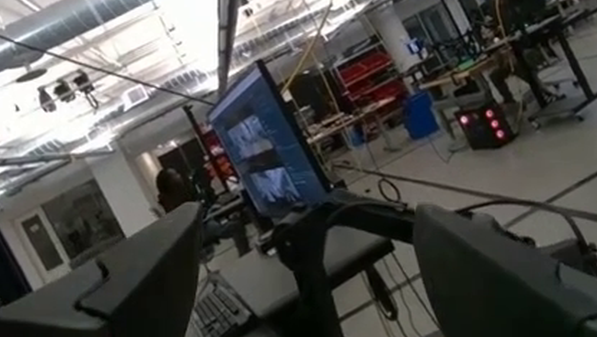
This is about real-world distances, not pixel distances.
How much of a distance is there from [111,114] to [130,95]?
0.283 meters

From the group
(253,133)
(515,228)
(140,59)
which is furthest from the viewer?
(140,59)

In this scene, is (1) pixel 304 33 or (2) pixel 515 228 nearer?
(2) pixel 515 228

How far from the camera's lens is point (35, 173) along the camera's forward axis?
186.28 inches

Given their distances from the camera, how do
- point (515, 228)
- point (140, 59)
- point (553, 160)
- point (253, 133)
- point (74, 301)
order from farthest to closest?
point (140, 59) → point (553, 160) → point (515, 228) → point (253, 133) → point (74, 301)

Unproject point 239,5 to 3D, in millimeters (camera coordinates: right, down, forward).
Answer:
(-472, -1302, 3631)

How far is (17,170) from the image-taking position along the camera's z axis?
4690 millimetres

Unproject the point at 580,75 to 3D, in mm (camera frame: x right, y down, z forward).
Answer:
(2977, -992, 5096)

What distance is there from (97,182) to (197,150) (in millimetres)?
1122

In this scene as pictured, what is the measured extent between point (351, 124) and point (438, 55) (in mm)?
1302

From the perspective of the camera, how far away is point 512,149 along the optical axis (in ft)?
16.055

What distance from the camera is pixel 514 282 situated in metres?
0.073

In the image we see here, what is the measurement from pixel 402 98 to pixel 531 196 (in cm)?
239.5

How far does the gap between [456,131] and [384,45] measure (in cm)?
138.9

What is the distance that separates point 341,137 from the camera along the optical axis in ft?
18.799

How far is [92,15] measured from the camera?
3.465m

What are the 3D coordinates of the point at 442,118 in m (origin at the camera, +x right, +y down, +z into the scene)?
(1.767, -0.624, 5.893)

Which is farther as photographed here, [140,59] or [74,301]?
[140,59]

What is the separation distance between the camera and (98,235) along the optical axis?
4.857 m

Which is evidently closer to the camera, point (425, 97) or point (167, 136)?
point (167, 136)

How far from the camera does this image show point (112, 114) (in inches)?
190.24

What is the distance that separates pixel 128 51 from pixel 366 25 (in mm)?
2745

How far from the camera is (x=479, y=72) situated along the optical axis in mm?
5492
